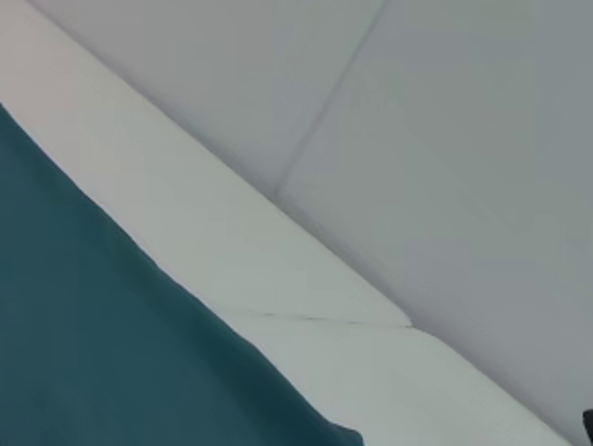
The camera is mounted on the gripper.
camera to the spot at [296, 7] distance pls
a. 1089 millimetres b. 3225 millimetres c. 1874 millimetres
a. 1089 millimetres
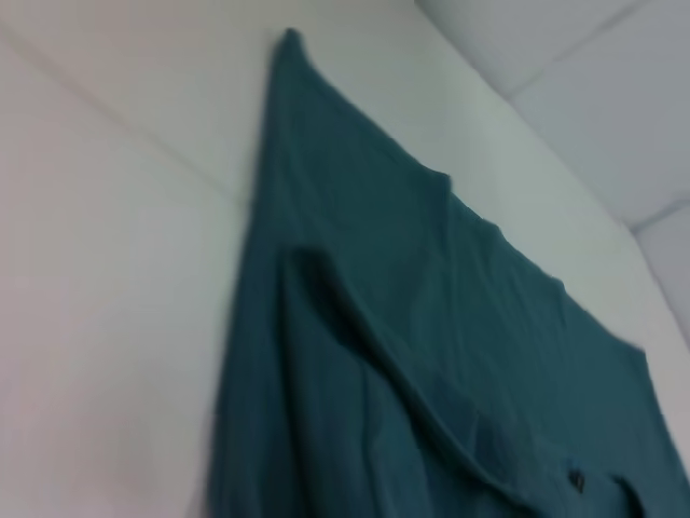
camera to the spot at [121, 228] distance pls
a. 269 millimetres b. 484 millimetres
a. 269 millimetres
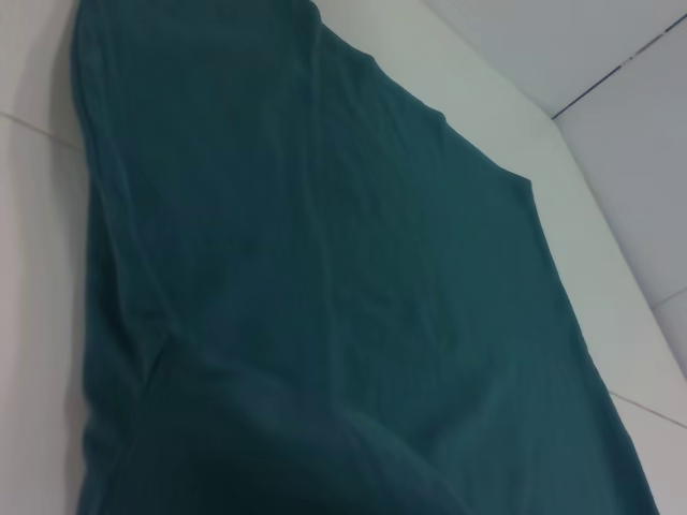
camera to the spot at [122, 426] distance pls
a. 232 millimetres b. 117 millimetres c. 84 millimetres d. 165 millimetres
a. 232 millimetres
